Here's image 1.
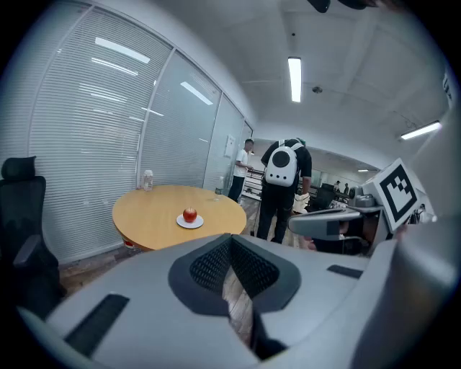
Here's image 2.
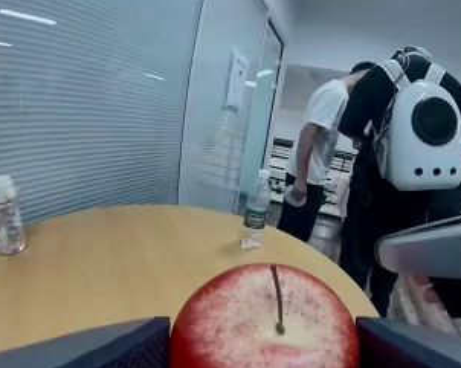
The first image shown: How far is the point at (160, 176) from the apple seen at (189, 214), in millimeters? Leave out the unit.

895

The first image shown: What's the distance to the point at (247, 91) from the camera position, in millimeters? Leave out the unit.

2421

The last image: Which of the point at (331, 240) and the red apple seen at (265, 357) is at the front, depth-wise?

red apple seen at (265, 357)

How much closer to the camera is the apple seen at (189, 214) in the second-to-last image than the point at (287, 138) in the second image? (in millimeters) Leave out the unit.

3123

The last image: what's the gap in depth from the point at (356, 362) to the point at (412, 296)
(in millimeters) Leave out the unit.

1411

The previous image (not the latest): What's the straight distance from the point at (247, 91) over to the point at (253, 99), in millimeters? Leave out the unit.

462

